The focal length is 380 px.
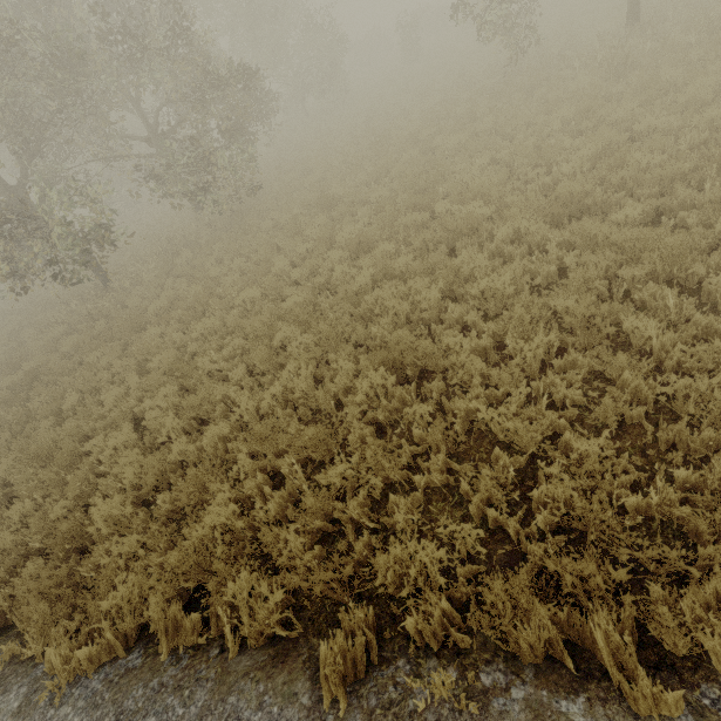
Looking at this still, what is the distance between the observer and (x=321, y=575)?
368 cm

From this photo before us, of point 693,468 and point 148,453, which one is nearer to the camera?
point 693,468

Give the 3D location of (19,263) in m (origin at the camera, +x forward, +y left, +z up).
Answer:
(10.56, 9.75, 2.78)

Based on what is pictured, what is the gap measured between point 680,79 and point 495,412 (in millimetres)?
10190

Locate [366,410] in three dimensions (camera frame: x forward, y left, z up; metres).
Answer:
(5.76, -0.09, -0.77)

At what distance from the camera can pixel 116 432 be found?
6808 mm

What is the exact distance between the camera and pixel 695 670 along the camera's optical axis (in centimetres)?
264

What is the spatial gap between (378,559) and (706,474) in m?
3.01

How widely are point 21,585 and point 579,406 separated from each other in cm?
785

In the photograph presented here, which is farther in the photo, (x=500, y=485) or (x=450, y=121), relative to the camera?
(x=450, y=121)

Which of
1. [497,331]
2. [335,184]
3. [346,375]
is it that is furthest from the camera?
[335,184]

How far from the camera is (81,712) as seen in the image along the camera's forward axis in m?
3.67

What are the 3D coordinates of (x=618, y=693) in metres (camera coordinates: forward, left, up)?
(2.61, -1.77, -2.29)

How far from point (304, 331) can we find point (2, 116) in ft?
39.4

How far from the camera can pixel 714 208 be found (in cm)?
536

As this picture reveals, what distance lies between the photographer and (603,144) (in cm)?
767

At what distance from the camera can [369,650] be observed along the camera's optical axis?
3344 millimetres

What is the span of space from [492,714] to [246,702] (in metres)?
2.06

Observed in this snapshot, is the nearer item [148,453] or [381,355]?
[381,355]

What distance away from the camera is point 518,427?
13.3ft

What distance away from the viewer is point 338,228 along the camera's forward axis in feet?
35.6

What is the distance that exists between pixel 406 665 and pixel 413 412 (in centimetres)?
278

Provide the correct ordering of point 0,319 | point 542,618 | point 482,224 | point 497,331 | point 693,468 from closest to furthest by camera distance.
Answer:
point 542,618
point 693,468
point 497,331
point 482,224
point 0,319
